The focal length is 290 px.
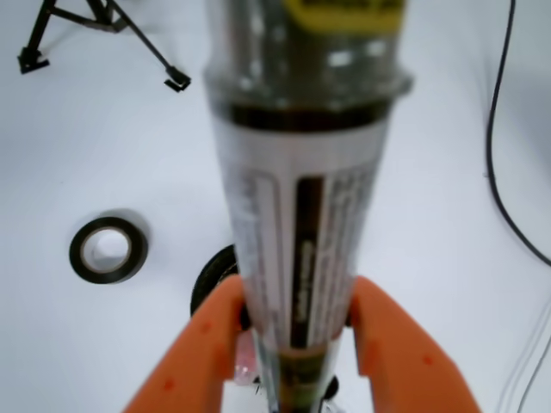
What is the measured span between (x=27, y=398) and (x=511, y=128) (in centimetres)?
60.4

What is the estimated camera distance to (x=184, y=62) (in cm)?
35.5

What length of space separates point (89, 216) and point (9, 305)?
0.104 meters

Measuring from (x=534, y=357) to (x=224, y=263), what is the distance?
0.345m

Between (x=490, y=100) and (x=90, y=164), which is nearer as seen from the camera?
(x=90, y=164)

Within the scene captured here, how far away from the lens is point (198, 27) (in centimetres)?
37.1

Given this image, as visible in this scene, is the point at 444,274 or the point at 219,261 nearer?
the point at 219,261

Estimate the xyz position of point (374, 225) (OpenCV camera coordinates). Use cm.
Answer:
(9.9, 1.6, 32.9)

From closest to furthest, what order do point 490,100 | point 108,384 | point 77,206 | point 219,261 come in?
point 219,261, point 108,384, point 77,206, point 490,100

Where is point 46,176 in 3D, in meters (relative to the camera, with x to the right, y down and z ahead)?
(-0.245, -0.036, 0.301)

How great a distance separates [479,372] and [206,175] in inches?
13.75

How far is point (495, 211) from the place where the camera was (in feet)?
1.148

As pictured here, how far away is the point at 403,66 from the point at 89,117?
38.5cm

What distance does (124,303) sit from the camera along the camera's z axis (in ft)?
0.909

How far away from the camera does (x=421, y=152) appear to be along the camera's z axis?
1.177 ft

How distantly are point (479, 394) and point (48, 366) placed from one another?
407 millimetres

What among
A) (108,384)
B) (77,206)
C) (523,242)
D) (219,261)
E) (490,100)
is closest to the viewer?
(219,261)

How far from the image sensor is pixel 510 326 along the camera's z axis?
314 mm

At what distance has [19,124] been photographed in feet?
1.024

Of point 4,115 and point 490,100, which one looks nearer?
point 4,115

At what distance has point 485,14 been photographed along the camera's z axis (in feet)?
1.402

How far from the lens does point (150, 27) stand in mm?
364

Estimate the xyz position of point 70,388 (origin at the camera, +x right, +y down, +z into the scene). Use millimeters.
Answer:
(-188, 155, 254)
